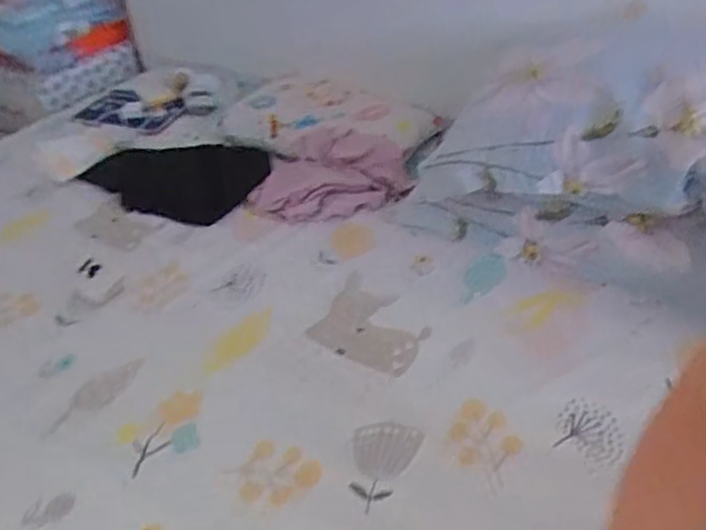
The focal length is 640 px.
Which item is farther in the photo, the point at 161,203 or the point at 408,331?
the point at 161,203

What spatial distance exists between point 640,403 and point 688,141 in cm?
33.7

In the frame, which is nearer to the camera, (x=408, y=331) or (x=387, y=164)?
(x=408, y=331)

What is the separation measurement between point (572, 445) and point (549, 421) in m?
0.044

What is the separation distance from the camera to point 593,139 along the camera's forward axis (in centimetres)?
88.8

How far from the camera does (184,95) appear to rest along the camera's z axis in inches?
59.48

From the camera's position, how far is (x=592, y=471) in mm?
744

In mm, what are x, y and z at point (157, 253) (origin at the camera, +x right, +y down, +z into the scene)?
(-336, -20, 1094)

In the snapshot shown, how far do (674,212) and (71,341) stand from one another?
890mm

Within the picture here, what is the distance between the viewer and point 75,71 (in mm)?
1571

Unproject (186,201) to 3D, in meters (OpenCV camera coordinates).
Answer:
(-0.337, -0.128, 1.282)

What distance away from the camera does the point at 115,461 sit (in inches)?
30.29

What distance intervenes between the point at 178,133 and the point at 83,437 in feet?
2.548

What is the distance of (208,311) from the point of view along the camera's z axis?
999 millimetres

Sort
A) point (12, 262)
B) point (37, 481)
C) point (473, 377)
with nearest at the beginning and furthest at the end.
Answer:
point (37, 481), point (473, 377), point (12, 262)

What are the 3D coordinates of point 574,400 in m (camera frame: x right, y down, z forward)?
(0.290, 0.177, 0.832)

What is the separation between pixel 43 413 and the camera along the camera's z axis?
0.827 m

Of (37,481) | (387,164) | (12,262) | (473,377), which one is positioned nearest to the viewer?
(37,481)

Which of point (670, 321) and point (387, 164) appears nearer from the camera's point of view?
point (670, 321)

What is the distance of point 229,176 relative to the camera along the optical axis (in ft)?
4.243

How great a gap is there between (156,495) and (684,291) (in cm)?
75.7

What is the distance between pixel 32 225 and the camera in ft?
3.656

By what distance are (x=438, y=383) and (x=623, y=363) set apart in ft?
0.865
